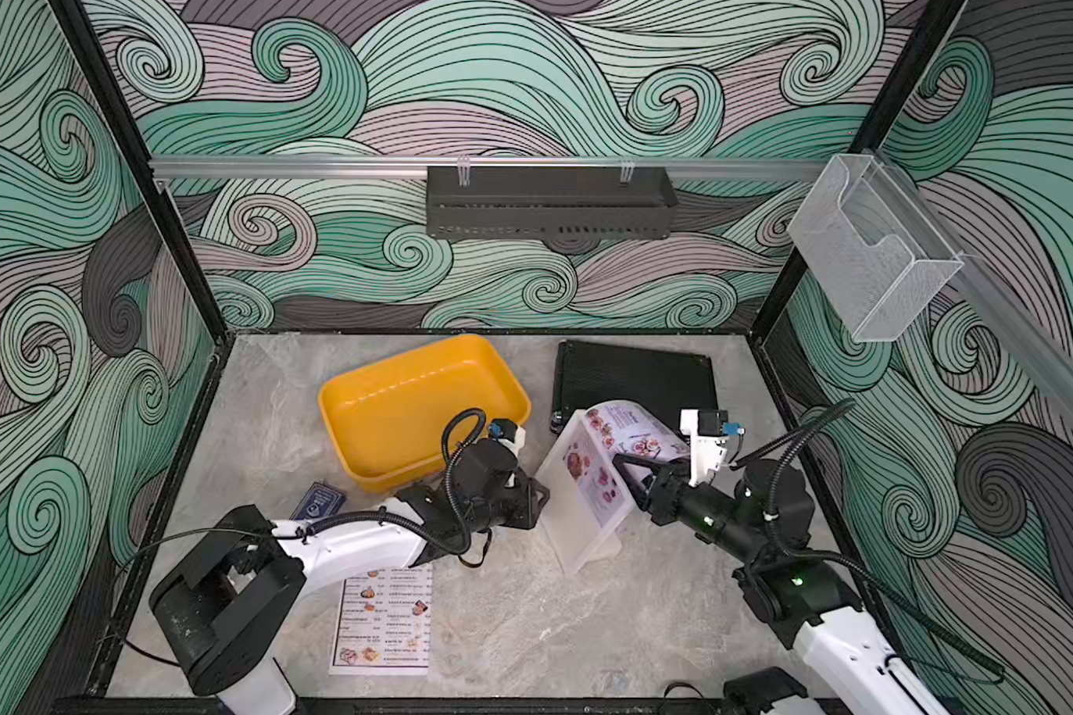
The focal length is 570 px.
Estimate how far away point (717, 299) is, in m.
1.226
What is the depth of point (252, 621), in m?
0.439
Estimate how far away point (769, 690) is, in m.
0.658
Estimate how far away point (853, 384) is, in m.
0.994
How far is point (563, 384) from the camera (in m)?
1.067
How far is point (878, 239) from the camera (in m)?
0.793
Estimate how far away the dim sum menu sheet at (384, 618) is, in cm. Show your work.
Real size ≈ 14.4 cm
Edges: (336, 618), (432, 618)
Apparent size = 432 − 336 = 96 px
Depth = focal length × real size ÷ apparent size = 570 × 14.4 ÷ 96 = 85.5 cm
